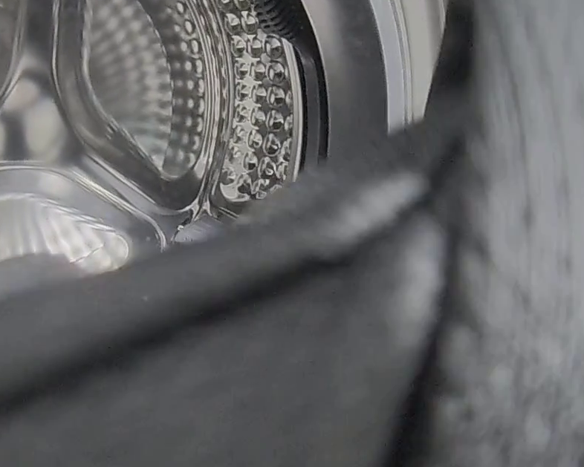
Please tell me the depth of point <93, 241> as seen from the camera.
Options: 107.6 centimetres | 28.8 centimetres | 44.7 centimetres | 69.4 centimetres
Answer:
44.7 centimetres
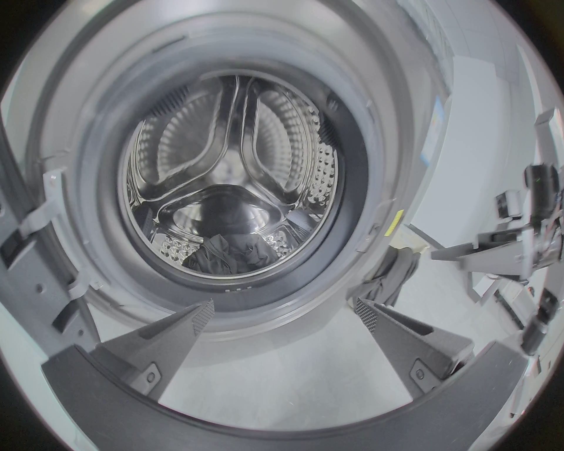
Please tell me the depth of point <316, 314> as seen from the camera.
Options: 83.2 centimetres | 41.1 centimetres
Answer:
41.1 centimetres
